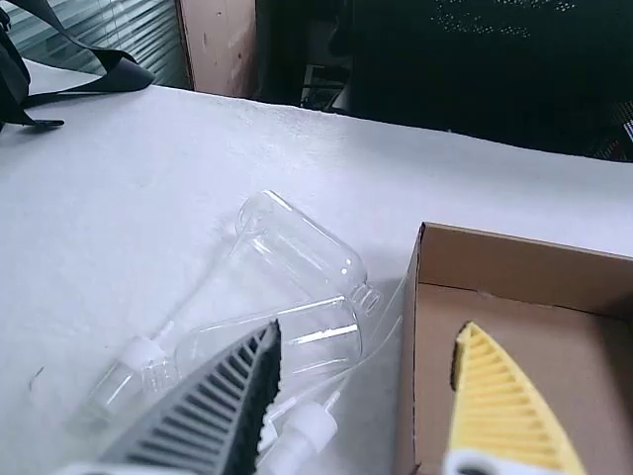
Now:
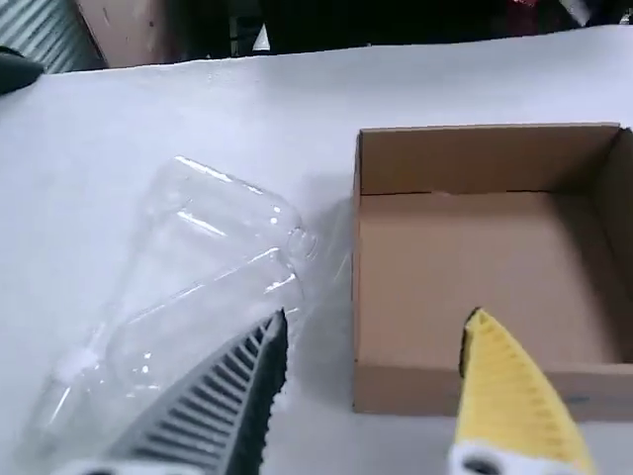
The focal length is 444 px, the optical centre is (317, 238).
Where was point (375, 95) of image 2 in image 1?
[448, 179]
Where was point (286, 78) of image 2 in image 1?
[369, 143]
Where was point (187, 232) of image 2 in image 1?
[259, 260]
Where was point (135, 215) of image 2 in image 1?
[215, 232]
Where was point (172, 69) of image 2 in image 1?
[267, 109]
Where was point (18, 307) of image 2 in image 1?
[98, 289]
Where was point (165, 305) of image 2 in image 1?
[230, 322]
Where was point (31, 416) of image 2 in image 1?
[92, 393]
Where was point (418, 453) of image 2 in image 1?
out of view
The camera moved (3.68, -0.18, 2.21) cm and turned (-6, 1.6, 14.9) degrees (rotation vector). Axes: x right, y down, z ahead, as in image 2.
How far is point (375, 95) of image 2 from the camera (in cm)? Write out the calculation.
In image 1: (448, 179)
Lens distortion: small
Without the rotation = (448, 179) rotated by (6, -1.6, -14.9) degrees = (412, 101)
Parallax in x = 412 - 375 = 37 px
Pixels from centre = 412 - 317 = 95 px
Depth = (focal length · move right - pixels from centre · move ahead) / parallax = (444 · 3.68 - 95 · 2.21) / 37 = (1633.92 - 209.95) / 37 = 1423.97 / 37 = 38.5 cm
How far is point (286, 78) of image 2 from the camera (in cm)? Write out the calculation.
In image 1: (369, 143)
Lens distortion: small
Without the rotation = (369, 143) rotated by (6, -1.6, -14.9) degrees = (325, 85)
Parallax in x = 325 - 286 = 39 px
Pixels from centre = 325 - 317 = 8 px
Depth = (focal length · move right - pixels from centre · move ahead) / parallax = (444 · 3.68 - 8 · 2.21) / 39 = (1633.92 - 17.68) / 39 = 1616.24 / 39 = 41.4 cm
